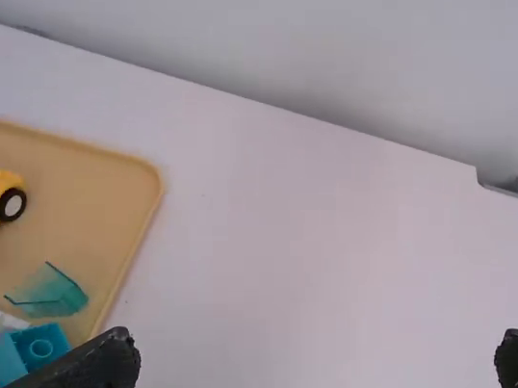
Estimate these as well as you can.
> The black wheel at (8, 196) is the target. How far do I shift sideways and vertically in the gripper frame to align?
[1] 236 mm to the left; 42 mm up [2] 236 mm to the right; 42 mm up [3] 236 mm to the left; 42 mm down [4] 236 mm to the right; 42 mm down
3
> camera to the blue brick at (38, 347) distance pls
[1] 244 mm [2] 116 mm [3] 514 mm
1
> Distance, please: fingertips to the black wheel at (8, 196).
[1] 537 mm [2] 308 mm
2
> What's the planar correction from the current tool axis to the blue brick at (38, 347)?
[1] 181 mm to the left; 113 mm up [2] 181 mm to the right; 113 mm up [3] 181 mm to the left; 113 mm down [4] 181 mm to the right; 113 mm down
3
